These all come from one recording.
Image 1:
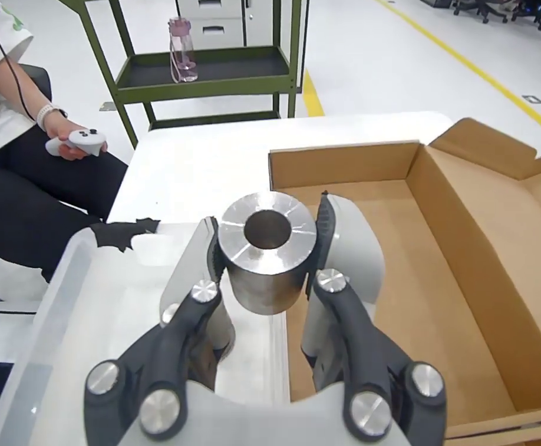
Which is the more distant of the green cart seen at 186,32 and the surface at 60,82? The surface at 60,82
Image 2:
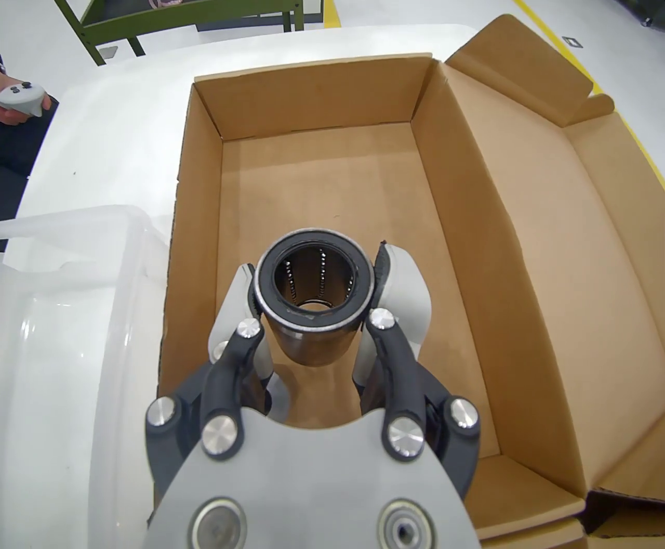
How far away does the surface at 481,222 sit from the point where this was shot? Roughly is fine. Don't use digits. Seventeen centimetres
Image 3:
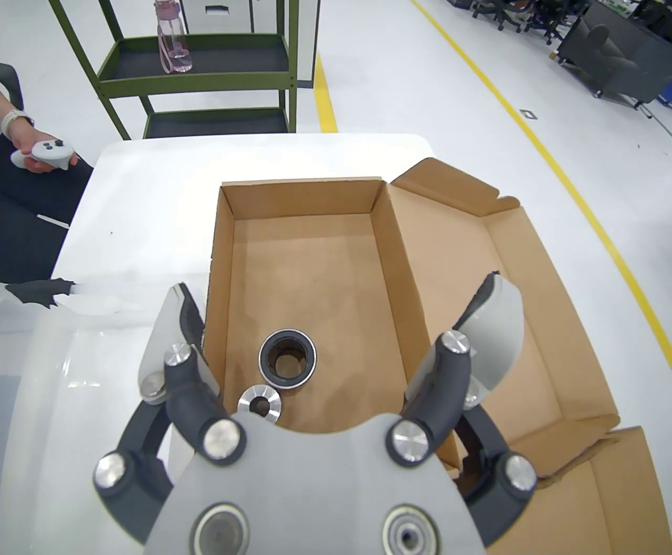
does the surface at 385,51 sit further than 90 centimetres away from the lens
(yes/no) Yes
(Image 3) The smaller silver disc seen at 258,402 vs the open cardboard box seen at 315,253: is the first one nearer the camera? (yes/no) Yes
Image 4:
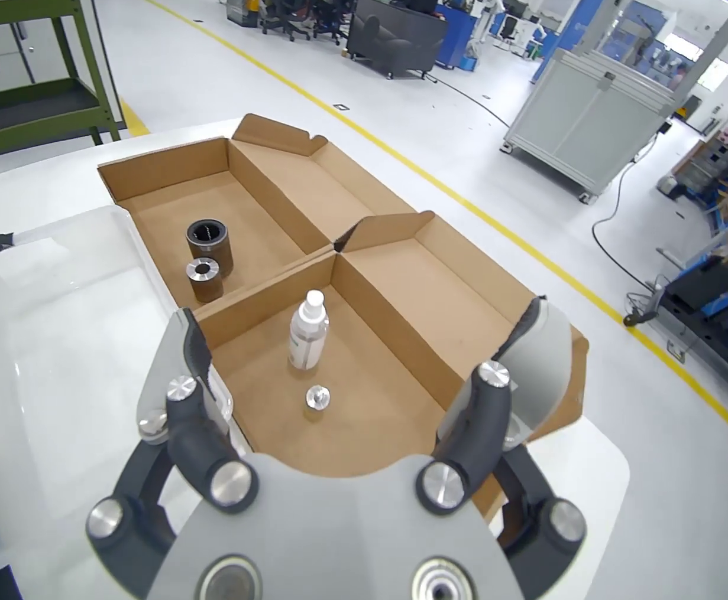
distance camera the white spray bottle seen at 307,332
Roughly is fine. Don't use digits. Twenty-eight centimetres
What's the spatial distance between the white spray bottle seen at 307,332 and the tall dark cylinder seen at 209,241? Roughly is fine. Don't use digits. Nineteen centimetres
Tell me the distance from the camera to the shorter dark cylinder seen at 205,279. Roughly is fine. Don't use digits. Thirty-four centimetres
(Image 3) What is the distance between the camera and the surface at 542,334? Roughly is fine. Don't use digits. Thirty-two centimetres
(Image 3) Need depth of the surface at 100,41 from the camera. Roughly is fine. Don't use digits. One hundred sixty centimetres
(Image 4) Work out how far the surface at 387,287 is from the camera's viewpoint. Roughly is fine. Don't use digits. Thirty-eight centimetres
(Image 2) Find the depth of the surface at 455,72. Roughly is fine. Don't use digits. Twenty centimetres
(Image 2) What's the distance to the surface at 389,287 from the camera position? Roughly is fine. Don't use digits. Ten centimetres
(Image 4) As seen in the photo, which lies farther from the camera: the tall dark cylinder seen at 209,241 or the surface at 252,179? The surface at 252,179
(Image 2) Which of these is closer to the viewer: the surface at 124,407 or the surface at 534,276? The surface at 124,407
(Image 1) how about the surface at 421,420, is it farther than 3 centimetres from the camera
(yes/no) Yes
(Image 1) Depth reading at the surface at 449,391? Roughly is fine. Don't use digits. Twenty-four centimetres
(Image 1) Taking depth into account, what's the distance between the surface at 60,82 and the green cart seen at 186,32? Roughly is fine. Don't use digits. One hundred fifty-seven centimetres
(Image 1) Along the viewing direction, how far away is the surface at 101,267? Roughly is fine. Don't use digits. Thirty centimetres
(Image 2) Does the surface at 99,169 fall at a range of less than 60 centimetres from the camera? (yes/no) Yes
